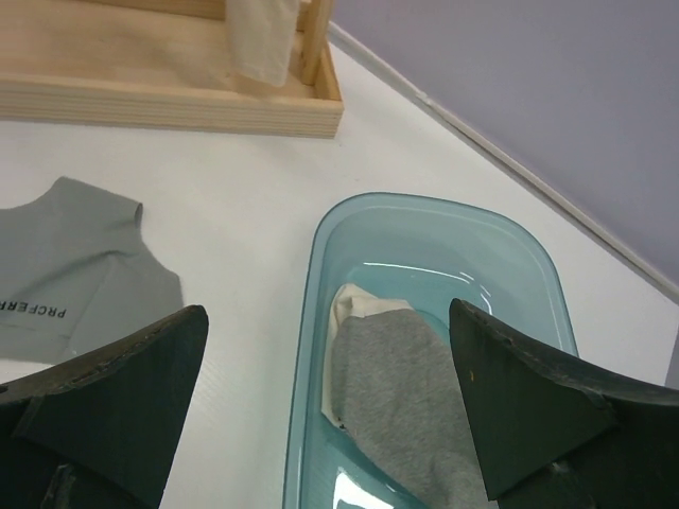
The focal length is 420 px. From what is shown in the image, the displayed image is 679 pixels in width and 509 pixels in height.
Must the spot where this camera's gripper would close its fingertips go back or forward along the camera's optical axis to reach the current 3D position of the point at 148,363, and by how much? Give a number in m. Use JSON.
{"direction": "back", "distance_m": 0.044}

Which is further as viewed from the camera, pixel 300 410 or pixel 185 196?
pixel 185 196

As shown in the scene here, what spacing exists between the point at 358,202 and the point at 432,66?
0.356 metres

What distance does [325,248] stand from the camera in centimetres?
39.2

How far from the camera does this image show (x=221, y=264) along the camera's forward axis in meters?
0.432

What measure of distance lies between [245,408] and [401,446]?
0.455 feet

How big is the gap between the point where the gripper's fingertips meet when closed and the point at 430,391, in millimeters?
238

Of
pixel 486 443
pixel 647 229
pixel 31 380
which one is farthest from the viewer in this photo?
pixel 647 229

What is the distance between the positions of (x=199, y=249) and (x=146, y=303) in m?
0.076

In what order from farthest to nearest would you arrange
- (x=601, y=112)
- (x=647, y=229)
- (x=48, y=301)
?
(x=647, y=229) → (x=601, y=112) → (x=48, y=301)

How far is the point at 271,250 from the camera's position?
1.494 ft

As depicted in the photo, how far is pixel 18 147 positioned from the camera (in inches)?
17.22

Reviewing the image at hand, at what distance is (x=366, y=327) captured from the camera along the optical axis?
0.385 m

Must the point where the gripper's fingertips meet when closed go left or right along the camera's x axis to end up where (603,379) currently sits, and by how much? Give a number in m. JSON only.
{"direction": "right", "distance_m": 0.054}

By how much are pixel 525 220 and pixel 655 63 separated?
227 mm

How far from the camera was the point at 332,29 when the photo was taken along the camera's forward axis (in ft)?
2.307

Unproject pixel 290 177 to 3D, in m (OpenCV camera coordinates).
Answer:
(-0.063, -0.098, 0.513)

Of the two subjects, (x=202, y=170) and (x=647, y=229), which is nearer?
(x=202, y=170)

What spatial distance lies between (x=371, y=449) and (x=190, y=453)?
149mm

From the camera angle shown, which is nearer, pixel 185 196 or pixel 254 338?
pixel 254 338

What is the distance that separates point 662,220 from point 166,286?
63.8 cm

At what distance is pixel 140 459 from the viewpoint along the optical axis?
0.101 meters

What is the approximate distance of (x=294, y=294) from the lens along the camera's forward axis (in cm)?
43.7

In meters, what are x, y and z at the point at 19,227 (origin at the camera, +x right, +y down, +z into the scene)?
(-0.305, -0.028, 0.393)

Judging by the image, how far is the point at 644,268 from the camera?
0.608 metres

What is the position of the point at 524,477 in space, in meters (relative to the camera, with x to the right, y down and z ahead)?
(0.039, 0.046, 0.087)

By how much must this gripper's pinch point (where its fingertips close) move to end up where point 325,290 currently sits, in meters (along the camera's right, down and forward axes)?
(-0.011, 0.012, 0.259)
